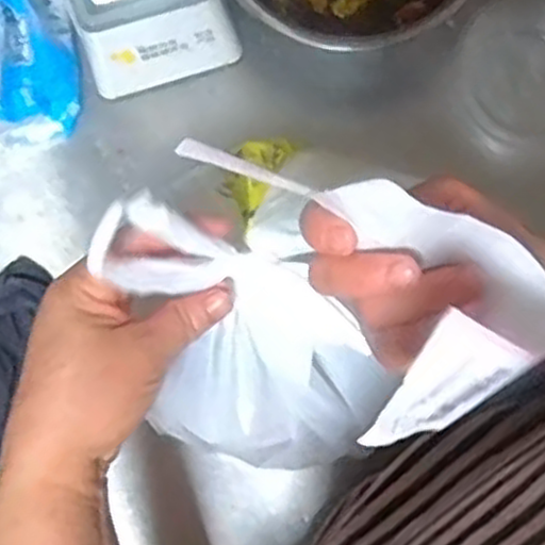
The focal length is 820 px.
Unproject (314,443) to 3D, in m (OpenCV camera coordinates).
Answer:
(0.023, 0.088, 0.439)

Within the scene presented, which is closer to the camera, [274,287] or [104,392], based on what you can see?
[104,392]

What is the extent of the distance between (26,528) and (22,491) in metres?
0.014

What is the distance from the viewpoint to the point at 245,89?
1.903ft

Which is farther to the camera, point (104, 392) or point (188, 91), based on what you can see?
point (188, 91)

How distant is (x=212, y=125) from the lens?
1.906ft

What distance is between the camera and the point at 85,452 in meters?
0.360

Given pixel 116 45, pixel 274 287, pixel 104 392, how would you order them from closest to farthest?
pixel 104 392
pixel 274 287
pixel 116 45

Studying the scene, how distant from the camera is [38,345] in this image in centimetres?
36.3

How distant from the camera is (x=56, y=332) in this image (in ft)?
1.187

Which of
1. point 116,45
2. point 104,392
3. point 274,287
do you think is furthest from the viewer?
point 116,45

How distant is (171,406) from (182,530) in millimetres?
139

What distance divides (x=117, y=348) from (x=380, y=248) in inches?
4.74

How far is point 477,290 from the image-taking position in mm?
327

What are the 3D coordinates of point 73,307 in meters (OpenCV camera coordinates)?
(-0.084, 0.014, 0.361)

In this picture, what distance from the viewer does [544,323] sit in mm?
324

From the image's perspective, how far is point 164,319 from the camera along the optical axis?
0.380 meters

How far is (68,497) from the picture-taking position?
35.4 centimetres

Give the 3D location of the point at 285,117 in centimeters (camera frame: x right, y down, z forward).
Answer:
(1.0, -11.4, 59.1)

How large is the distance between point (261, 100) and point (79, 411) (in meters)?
0.299

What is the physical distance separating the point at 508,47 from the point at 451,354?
374mm

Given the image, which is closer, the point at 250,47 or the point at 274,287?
the point at 274,287

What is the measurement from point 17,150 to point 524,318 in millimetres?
370
